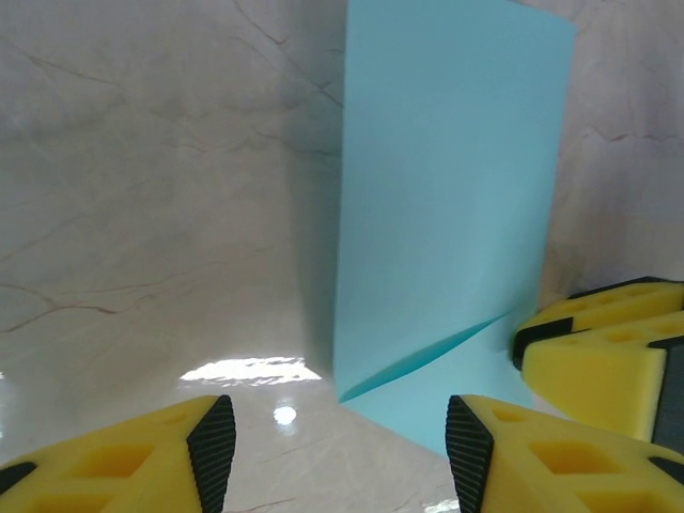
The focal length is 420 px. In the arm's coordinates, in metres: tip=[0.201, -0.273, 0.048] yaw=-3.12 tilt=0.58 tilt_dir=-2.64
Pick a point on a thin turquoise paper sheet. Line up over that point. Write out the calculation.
Thin turquoise paper sheet: at (456, 84)
Spot straight below the gripper: (282, 363)
Offset right in the image: about 0.059 m
Offset up in the image: about 0.080 m
Image right, in the arm's axes = (cos(yaw), sin(yaw)) = (cos(-3.12), sin(-3.12)) = (-1.000, -0.022)
Image up, in the arm's axes = (-sin(yaw), cos(yaw)) = (0.022, -1.000)
Move = offset right * image right + offset up * image up = 0.059 * (-1.000, -0.022) + 0.080 * (0.022, -1.000) = (-0.057, -0.081) m
Target = tip + move = (0.201, -0.273) + (-0.057, -0.081) = (0.144, -0.354) m
Distance to move = sqrt((-0.057)^2 + (-0.081)^2) = 0.099 m
Lined up before the move (within 0.02 m)? 0.099 >= 0.02, so no
